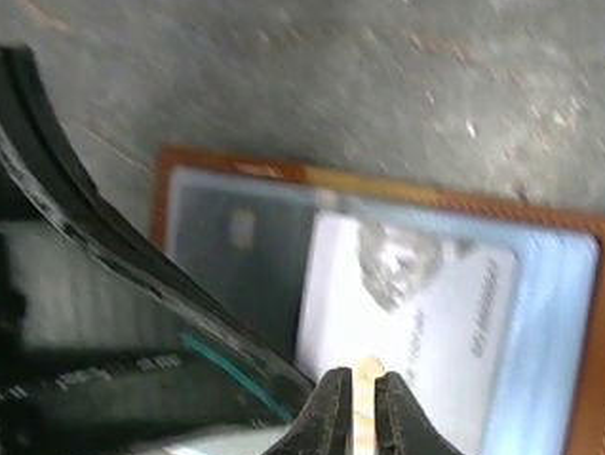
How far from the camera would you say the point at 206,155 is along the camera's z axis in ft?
0.809

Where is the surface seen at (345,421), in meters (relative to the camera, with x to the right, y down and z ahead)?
(0.007, 0.030, 0.112)

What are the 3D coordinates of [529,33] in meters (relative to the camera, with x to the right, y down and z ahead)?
(0.058, -0.049, 0.189)

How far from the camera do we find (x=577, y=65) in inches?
7.17

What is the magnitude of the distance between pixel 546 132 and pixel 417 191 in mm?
39

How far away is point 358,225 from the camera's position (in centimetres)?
20.7

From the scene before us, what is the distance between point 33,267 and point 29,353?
2.1 centimetres

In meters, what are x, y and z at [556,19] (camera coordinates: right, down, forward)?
(0.063, -0.051, 0.185)

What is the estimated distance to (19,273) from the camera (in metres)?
0.178

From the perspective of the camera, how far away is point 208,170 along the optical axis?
9.67 inches

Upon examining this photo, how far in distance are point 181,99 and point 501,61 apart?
10.9 centimetres

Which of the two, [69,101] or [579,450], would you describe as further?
[69,101]

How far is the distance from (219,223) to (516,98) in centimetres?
10.0

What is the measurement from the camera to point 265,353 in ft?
0.645

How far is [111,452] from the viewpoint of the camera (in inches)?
7.45

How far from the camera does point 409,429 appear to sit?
10.6 centimetres

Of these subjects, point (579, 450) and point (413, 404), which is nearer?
point (413, 404)

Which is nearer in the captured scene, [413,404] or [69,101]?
[413,404]

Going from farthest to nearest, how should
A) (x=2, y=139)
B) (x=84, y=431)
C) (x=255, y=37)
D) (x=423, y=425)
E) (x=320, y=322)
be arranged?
(x=255, y=37)
(x=320, y=322)
(x=84, y=431)
(x=2, y=139)
(x=423, y=425)

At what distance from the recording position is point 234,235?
23.5cm

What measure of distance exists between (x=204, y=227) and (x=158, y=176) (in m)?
0.028

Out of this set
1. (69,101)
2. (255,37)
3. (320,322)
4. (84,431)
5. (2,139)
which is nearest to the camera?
(2,139)
